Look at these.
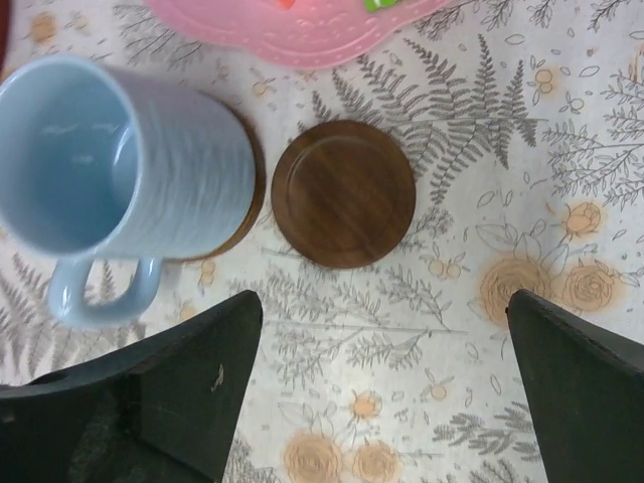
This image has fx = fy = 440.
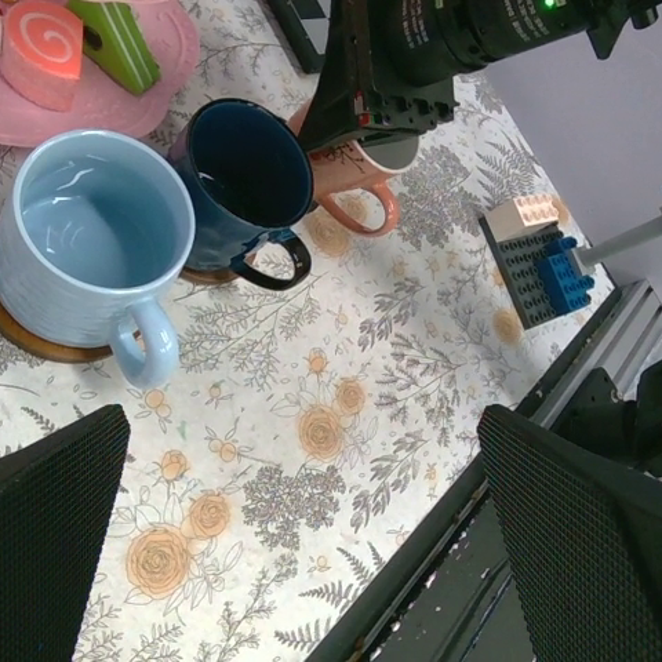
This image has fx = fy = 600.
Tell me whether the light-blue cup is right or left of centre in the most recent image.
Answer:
left
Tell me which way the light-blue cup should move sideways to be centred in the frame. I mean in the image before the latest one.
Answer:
right
